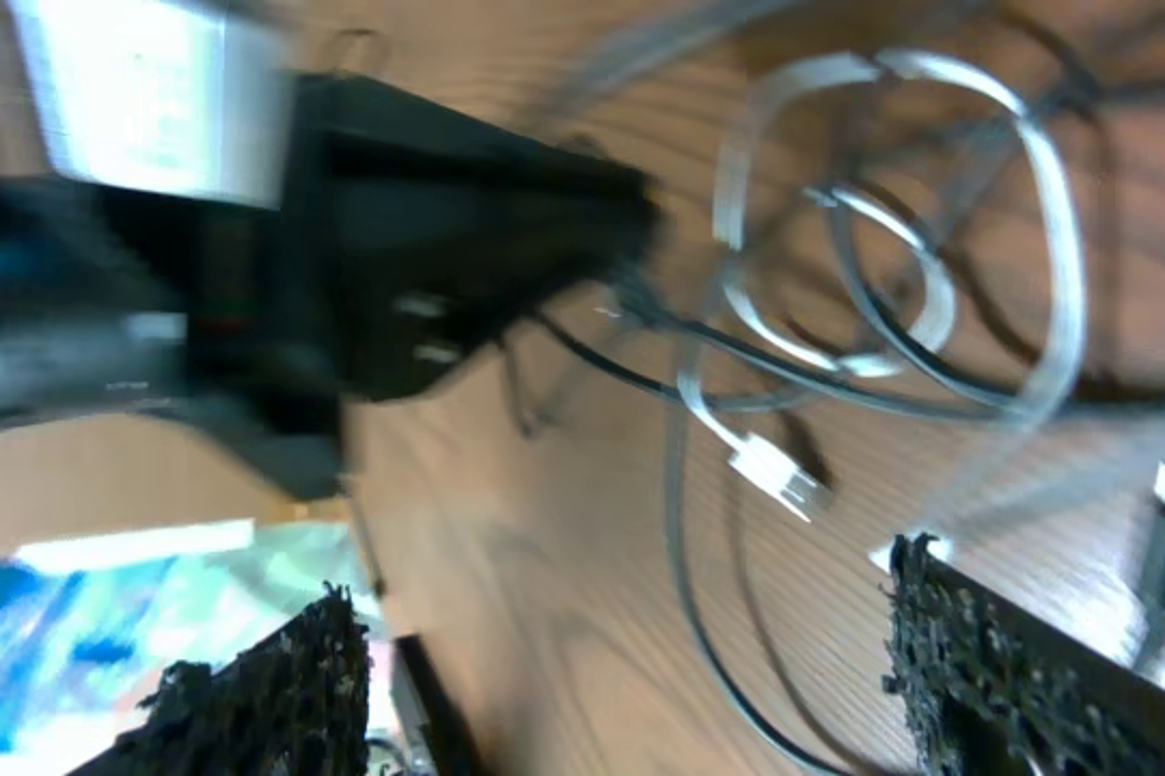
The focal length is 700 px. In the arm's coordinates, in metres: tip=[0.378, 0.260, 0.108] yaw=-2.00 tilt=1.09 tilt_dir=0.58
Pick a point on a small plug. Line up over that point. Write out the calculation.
Small plug: pixel (764, 464)
Spot straight below the gripper: (1056, 558)
Offset right in the image ≈ -0.085 m
Offset up in the image ≈ 0.017 m
Image right, in the arm's axes = (cos(yaw), sin(yaw)) = (cos(-2.00), sin(-2.00)) = (-0.416, -0.909)
Image up, in the arm's axes = (-sin(yaw), cos(yaw)) = (0.909, -0.416)
Move = offset right × image right + offset up × image up = -0.085 × (-0.416, -0.909) + 0.017 × (0.909, -0.416) = (0.051, 0.070) m
Target = tip + move = (0.378, 0.260) + (0.051, 0.070) = (0.429, 0.330) m
Length of the move = √(0.051² + 0.070²) = 0.087 m
Lined up to begin with (within 0.02 m)? 0.087 ≥ 0.02, so no
